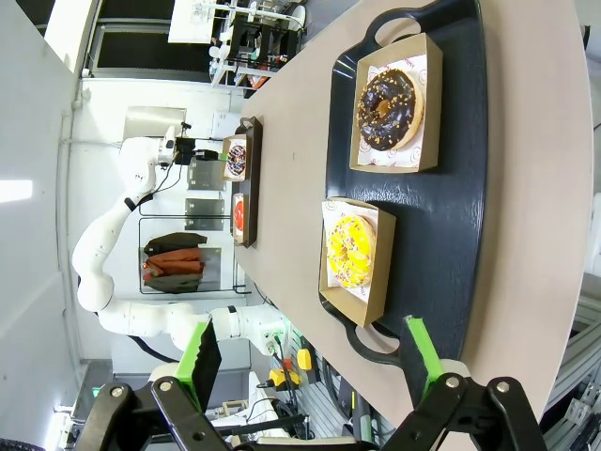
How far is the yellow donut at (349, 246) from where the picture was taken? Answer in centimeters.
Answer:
around 42.9 cm
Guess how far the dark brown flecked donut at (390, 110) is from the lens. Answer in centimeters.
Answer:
around 34.4 cm
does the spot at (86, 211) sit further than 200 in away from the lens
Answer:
no
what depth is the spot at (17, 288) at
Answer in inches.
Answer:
around 96.1 in
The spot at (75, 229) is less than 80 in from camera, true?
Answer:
no
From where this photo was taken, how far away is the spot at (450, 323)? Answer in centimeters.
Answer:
around 30.9 cm
